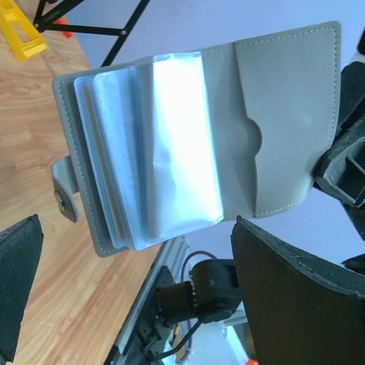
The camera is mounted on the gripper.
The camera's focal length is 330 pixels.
<question>How far into the scene is the card holder at (282, 114), counting from the camera (centimetres)?</question>
<answer>18.8 cm</answer>
<question>What's the spatial distance between the card holder at (282, 114) and the point at (24, 116) (centimetres)?</question>
<answer>36.9 cm</answer>
<question>how far is it the point at (163, 209) to the point at (287, 286)
[centimetres]</question>
<answer>8.9 cm</answer>
<question>Work out how much farther the point at (231, 330) lies from the camera than the point at (287, 286) does. [centimetres]</question>
<answer>82.3 cm</answer>
<question>If I'm looking through this camera, how far away is the point at (24, 116) (centimetres)?</question>
<answer>43.1 cm</answer>
